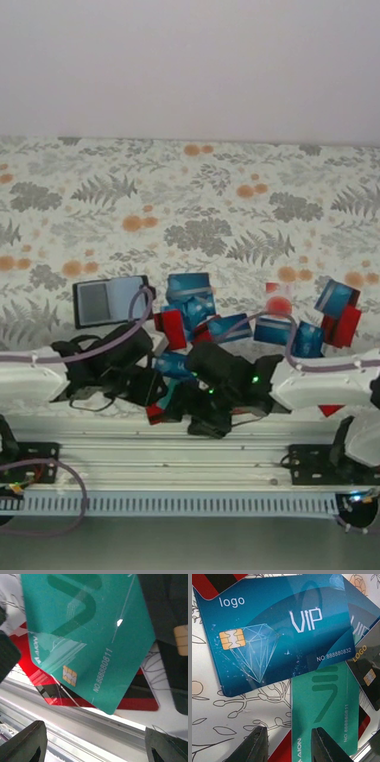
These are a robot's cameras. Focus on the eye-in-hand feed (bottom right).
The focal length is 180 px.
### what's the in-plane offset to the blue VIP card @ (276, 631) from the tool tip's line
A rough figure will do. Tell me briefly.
Go 8 mm left and 51 mm up.

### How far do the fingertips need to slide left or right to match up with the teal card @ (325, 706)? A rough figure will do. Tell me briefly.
Just about 23 mm right.

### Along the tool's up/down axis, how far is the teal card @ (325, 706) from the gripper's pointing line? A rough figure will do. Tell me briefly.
Looks like 4 mm up.

